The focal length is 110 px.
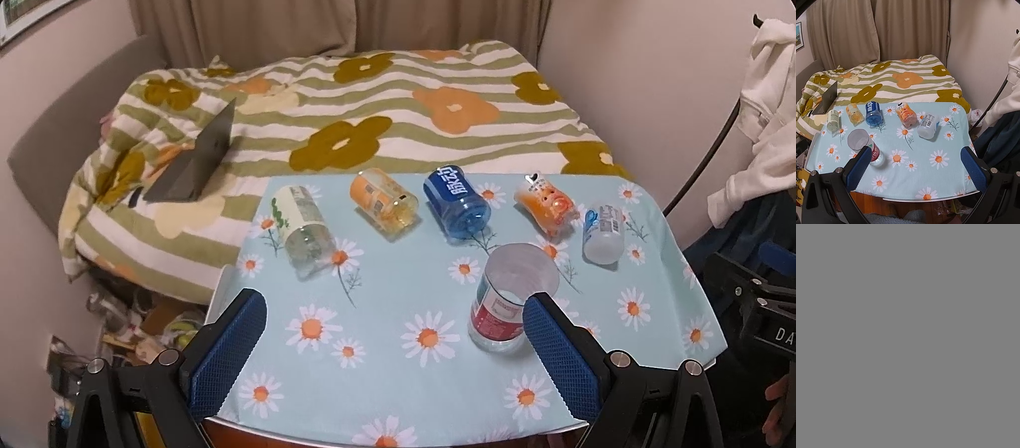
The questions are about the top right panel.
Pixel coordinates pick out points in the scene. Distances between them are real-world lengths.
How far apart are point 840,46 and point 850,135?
1.709 m

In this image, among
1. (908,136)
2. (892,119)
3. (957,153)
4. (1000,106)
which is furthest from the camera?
(892,119)

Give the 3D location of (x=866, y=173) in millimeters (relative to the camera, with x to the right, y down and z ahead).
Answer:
(-139, 196, 281)

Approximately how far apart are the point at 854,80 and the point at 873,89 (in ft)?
1.240

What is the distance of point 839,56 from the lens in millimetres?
1310

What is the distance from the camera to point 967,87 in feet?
3.006

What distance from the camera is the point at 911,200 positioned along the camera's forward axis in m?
0.220

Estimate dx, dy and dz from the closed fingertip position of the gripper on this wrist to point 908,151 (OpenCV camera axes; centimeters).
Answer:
(-1.1, 8.7, 20.6)

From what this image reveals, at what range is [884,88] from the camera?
2.767ft

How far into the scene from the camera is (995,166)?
0.752 ft

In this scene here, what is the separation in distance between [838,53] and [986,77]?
1991 mm

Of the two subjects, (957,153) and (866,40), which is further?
(866,40)

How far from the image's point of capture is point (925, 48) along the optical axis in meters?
1.386

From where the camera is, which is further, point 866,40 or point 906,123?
point 866,40

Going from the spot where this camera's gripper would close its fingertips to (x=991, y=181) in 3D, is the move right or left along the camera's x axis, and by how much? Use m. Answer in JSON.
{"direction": "right", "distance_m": 0.050}

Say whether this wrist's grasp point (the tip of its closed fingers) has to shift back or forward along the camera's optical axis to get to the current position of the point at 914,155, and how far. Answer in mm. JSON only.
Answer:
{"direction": "forward", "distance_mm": 195}

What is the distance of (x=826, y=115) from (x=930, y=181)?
0.953 m

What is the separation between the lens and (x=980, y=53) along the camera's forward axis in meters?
0.620

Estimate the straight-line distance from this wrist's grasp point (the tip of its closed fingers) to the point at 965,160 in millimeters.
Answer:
62

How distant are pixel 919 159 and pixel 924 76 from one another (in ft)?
2.817

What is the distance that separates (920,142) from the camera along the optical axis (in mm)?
354

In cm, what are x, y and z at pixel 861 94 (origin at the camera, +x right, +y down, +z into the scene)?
(-42.7, -16.5, 89.1)

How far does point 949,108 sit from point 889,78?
0.676 meters

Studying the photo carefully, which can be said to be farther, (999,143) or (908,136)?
(908,136)

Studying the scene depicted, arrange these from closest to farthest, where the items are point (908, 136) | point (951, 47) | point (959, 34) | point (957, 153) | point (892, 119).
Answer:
point (957, 153) < point (908, 136) < point (892, 119) < point (959, 34) < point (951, 47)

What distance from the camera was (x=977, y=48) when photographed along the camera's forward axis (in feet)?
2.099

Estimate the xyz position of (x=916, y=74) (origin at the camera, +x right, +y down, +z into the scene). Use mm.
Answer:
(88, -381, 1028)
